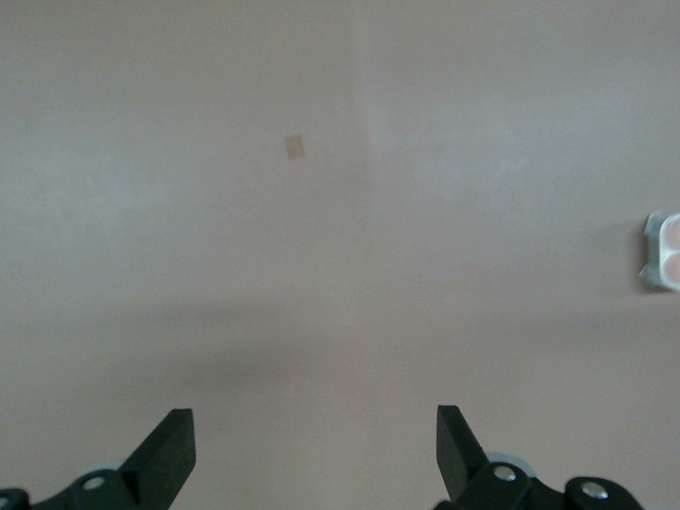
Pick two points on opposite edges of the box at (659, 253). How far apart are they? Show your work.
Physical span ≈ 10.4 cm
Edge pixels: (659, 213), (659, 289)
Span in the image = 289 - 213 = 76 px
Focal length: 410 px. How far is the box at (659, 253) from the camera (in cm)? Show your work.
Depth = focal length × physical span / span in the image = 410 × 10.4 / 76 = 56.1 cm
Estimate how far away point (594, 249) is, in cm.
56.7
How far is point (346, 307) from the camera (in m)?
0.583
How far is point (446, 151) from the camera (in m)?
0.558
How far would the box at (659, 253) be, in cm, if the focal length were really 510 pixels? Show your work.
Depth = focal length × physical span / span in the image = 510 × 10.4 / 76 = 69.8 cm
